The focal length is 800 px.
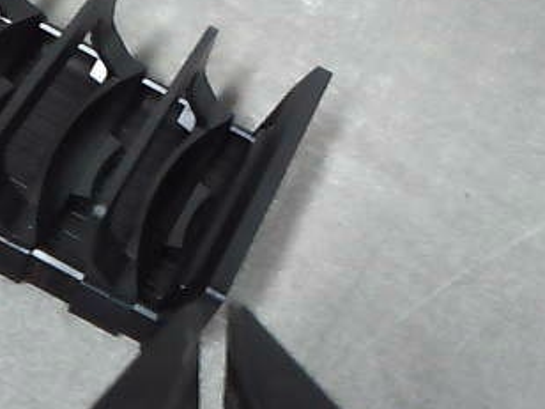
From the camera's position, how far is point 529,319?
0.405 m

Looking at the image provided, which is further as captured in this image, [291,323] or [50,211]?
[291,323]

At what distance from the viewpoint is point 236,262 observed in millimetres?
279

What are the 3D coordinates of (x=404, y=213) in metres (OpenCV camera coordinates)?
(0.066, 0.004, 0.409)

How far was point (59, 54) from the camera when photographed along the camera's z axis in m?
0.292

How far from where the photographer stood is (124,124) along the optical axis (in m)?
0.359

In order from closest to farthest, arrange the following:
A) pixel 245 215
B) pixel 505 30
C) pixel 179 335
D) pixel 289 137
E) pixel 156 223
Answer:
pixel 179 335 < pixel 245 215 < pixel 289 137 < pixel 156 223 < pixel 505 30

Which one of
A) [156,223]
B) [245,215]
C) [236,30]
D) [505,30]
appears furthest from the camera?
[505,30]

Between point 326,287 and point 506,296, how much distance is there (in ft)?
0.310

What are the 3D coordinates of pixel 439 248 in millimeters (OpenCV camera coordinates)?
(82, 21, 407)

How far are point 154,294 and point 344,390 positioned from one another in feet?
0.311

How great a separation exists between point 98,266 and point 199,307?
0.049 meters

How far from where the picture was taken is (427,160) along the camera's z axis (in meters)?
0.430

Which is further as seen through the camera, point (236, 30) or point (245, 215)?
point (236, 30)

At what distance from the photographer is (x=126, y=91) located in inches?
14.24

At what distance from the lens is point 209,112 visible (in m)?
0.357

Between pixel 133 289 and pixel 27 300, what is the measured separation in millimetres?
48

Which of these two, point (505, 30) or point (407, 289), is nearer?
point (407, 289)

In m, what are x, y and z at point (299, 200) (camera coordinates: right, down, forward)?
(0.013, -0.002, 0.393)

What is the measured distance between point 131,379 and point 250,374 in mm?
14

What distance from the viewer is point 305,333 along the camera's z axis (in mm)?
362

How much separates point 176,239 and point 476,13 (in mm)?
264

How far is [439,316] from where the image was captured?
0.389 meters
